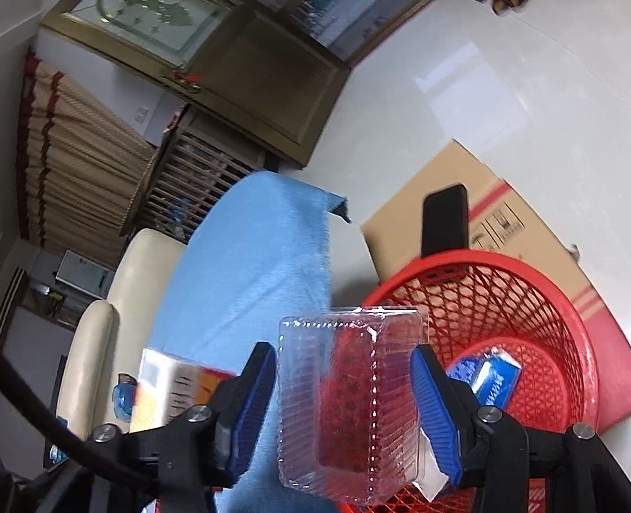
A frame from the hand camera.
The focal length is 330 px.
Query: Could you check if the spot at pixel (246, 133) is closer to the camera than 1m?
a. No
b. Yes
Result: a
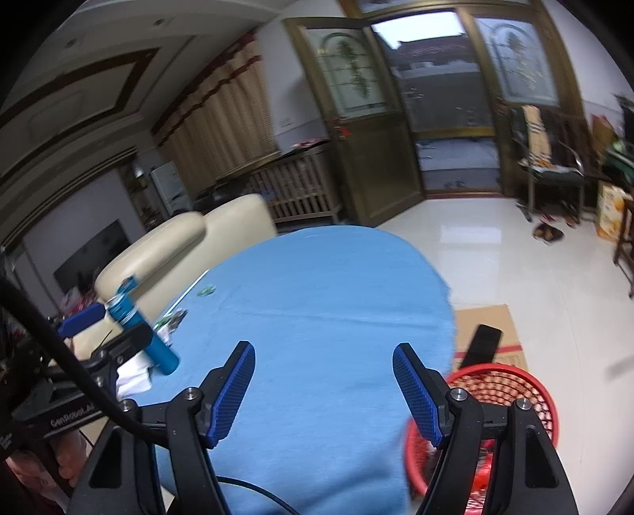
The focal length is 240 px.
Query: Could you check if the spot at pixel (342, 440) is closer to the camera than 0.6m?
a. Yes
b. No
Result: a
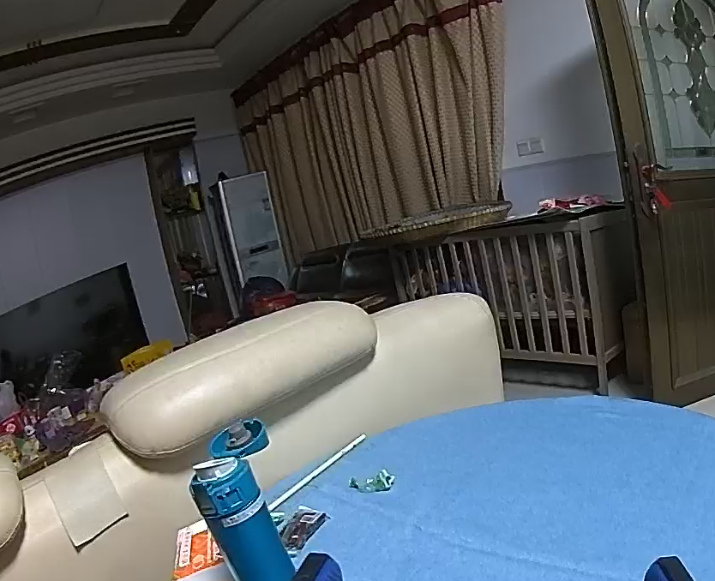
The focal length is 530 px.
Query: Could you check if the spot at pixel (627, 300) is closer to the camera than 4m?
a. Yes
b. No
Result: a
